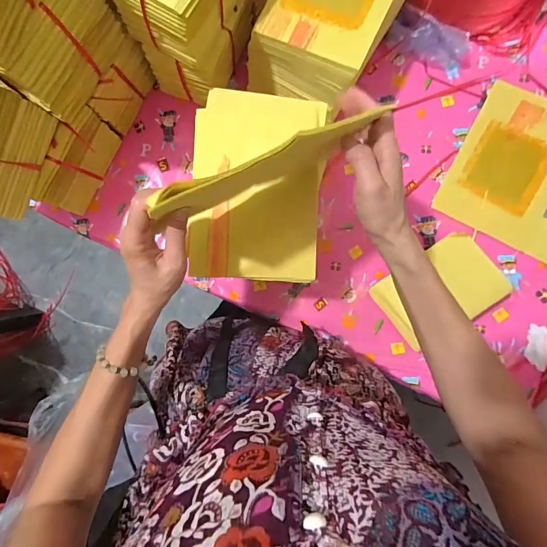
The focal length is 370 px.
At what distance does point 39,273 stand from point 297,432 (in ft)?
4.653

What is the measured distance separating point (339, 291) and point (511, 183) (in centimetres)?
34.3

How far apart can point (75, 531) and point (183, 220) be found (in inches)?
12.22

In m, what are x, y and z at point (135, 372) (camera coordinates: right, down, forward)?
(-0.144, 0.099, 0.372)

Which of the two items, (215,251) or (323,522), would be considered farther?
(215,251)

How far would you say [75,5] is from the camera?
1.288ft

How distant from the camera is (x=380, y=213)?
345 millimetres

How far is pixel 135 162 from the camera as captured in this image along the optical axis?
63.7 centimetres

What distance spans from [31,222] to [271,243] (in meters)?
1.287

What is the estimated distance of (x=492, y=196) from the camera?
0.656 meters

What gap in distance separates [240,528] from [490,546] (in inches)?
5.22

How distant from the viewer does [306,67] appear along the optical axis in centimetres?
51.1

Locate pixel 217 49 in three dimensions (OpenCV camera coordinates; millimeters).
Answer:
(-85, -337, 512)

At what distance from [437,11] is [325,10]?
269 millimetres

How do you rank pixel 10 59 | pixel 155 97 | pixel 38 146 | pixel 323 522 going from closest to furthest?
pixel 323 522, pixel 10 59, pixel 38 146, pixel 155 97

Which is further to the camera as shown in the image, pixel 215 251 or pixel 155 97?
pixel 155 97

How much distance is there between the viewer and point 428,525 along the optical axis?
0.230 meters

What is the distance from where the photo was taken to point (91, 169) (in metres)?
0.589

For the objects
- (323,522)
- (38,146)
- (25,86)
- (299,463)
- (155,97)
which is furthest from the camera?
(155,97)

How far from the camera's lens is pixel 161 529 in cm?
21.5

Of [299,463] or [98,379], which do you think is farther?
[98,379]

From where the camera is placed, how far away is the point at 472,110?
0.660 m

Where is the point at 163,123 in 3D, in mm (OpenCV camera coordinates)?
(-208, -281, 636)
